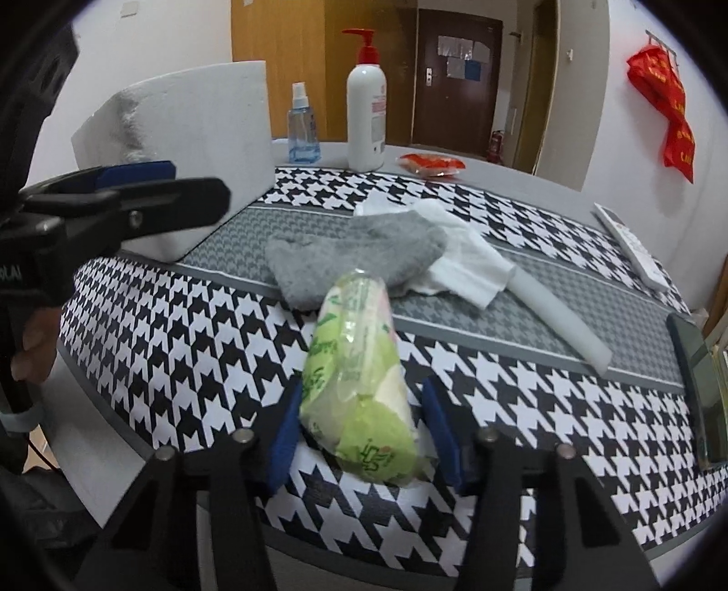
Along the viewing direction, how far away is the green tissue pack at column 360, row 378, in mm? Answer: 94
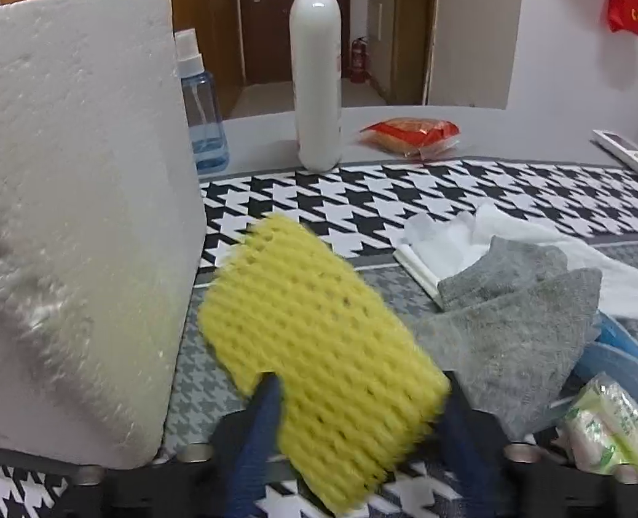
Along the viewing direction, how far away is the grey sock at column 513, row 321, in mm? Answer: 140
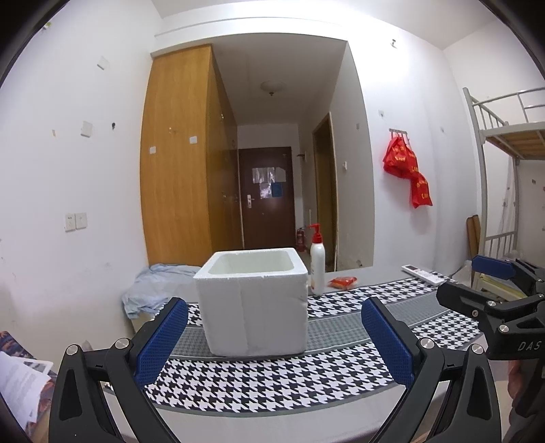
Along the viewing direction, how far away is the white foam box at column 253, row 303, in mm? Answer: 312
